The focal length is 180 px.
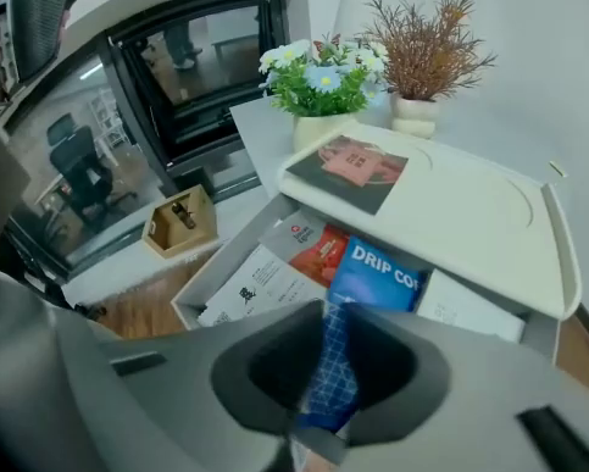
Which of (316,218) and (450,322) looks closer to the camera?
(450,322)

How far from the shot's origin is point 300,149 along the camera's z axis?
27.4 cm

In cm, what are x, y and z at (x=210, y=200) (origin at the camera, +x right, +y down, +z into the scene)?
(-58.4, -23.0, 123.4)

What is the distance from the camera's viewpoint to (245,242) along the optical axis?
15.2cm

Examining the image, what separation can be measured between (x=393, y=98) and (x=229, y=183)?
4.111 feet

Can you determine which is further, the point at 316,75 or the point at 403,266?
the point at 316,75

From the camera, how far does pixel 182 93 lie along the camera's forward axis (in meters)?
1.131

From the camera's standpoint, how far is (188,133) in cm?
117.6

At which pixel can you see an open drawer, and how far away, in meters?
(223, 250), 0.141 meters

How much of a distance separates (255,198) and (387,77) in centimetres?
116.7

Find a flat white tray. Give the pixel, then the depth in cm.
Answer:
(465, 223), 9.2 cm

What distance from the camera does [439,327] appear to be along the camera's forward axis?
62mm

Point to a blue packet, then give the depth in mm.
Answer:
(378, 270), 123 mm

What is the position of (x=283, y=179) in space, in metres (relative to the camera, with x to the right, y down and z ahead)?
(-0.010, -0.046, 0.150)

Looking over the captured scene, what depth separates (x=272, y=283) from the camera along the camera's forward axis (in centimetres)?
14.2

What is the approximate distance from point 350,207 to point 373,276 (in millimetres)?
52

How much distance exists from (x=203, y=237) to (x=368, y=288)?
1.124m

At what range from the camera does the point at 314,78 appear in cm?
16.8

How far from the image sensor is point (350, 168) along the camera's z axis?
0.139 m

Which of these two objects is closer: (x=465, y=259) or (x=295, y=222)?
(x=465, y=259)
